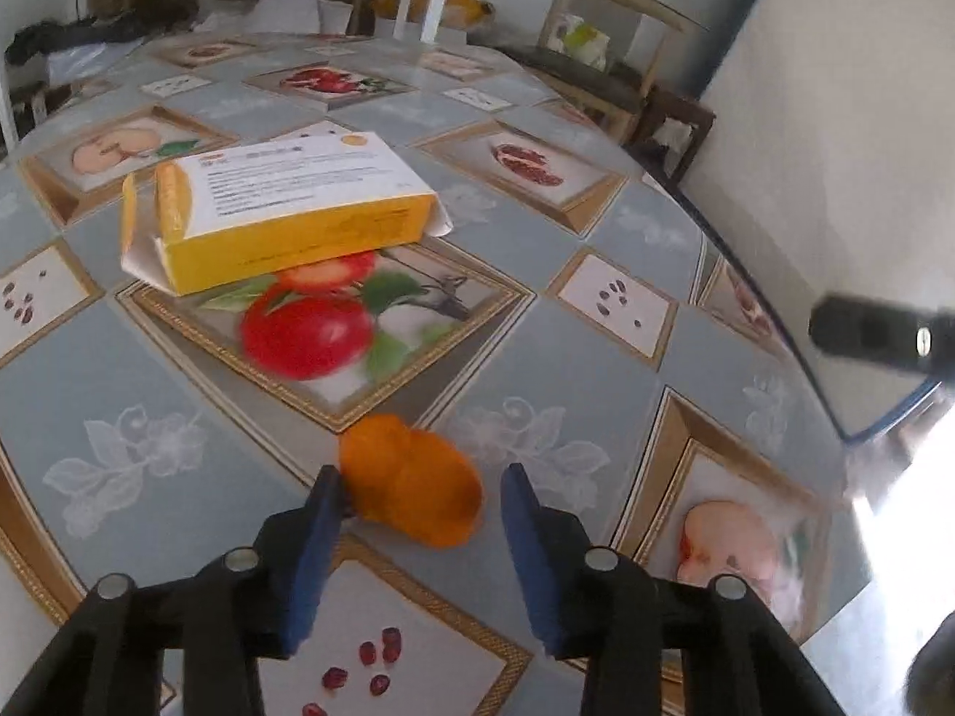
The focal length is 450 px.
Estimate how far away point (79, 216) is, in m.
0.180
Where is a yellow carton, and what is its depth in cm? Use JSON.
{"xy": [284, 210], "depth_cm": 15.9}
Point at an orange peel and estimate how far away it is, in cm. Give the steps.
Location: (414, 487)
Opposite edges: (338, 450), (480, 510)
Size in pixels = √((480 - 338)² + (510 - 450)²) = 154 px
Real size ≈ 4.3 cm
Distance from the camera = focal length · real size / size in pixels = 450 · 4.3 / 154 = 12.6 cm
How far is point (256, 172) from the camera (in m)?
0.172
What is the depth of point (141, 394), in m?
0.133
